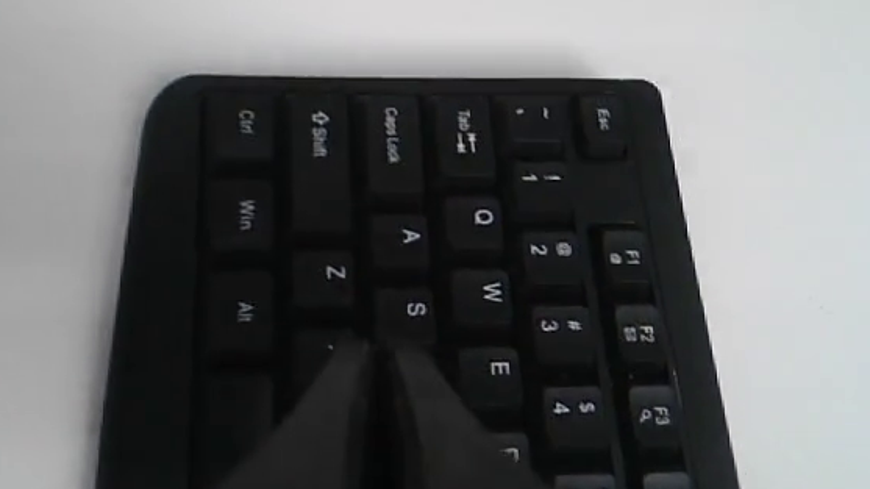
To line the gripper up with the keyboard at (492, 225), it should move 3 cm right and 1 cm up.
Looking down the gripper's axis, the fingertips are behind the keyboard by 8 cm.
